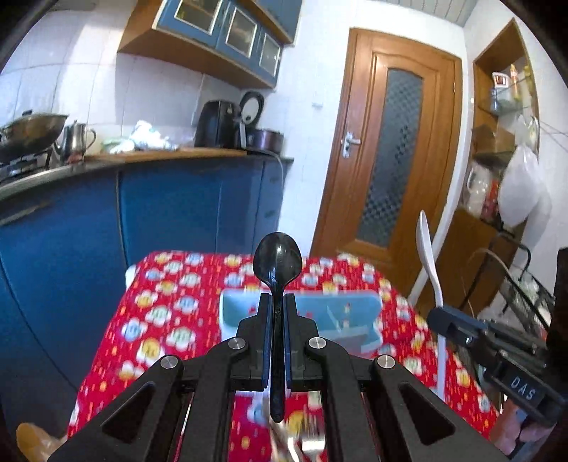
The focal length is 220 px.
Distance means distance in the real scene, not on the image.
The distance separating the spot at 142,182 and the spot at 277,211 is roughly 1128mm.
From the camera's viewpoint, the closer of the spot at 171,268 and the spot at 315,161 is the spot at 171,268.
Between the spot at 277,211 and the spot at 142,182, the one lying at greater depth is the spot at 277,211.
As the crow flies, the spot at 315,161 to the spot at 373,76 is 774mm.
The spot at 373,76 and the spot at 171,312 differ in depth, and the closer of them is the spot at 171,312.
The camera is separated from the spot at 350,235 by 1499mm.
